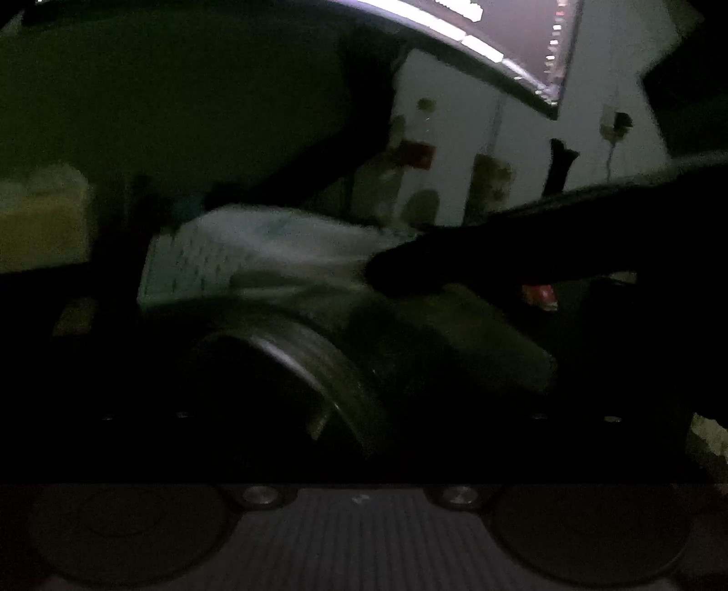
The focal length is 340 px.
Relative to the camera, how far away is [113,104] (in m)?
0.318

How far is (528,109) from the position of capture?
637mm

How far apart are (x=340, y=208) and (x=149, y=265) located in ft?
1.199

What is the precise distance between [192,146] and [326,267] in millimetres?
422

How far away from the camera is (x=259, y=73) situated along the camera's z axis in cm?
39.5

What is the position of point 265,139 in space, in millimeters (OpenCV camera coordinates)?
(-145, -257, 456)

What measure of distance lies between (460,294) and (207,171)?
1.499ft

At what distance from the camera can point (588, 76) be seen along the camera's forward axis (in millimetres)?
657

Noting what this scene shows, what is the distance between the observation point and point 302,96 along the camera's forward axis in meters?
0.442

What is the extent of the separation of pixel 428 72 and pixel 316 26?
22.5 centimetres

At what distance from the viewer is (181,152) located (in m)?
0.408

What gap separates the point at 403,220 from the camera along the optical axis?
2.142 feet

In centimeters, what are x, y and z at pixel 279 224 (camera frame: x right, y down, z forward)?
(-3.6, -3.7, 14.4)

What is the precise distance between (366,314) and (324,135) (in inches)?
18.05

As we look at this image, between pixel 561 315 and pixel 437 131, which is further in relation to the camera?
pixel 437 131

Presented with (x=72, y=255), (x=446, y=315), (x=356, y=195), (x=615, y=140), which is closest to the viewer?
(x=446, y=315)

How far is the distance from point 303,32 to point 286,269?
0.479 metres

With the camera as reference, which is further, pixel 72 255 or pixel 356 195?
pixel 356 195

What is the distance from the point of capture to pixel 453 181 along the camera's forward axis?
65.7 centimetres

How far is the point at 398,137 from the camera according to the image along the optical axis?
548mm

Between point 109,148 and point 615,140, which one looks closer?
point 109,148

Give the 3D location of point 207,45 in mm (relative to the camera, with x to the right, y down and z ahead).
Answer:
(-219, -377, 339)

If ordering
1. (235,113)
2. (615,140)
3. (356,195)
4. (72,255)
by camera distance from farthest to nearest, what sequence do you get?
1. (615,140)
2. (356,195)
3. (235,113)
4. (72,255)
